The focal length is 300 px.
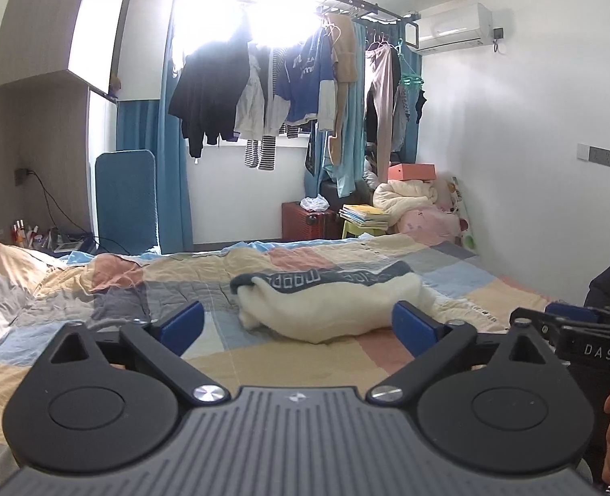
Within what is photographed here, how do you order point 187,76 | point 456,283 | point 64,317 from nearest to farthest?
point 64,317 < point 456,283 < point 187,76

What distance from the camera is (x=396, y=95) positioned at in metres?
1.75

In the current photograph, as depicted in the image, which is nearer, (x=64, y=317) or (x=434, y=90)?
(x=64, y=317)

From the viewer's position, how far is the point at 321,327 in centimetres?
58.6

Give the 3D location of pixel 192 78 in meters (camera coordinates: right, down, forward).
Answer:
(-0.605, -0.908, 1.365)

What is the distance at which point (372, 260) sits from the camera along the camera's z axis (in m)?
1.02

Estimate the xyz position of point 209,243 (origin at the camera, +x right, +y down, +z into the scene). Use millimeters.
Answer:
(-822, -31, 2515)

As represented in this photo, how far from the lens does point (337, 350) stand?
1.892 feet

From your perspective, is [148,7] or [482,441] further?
[148,7]

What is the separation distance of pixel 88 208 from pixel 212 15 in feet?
5.17

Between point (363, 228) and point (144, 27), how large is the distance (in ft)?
7.32

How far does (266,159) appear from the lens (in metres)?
1.97

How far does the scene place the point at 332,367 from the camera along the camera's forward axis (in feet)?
1.72

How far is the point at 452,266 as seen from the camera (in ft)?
3.20

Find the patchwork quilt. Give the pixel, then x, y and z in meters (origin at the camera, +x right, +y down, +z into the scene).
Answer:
[260,350], at (-0.086, 0.200, 0.559)

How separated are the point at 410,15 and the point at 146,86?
2.41 m

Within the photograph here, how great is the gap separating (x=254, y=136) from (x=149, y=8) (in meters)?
1.45

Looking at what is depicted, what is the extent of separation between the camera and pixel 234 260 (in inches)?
37.59
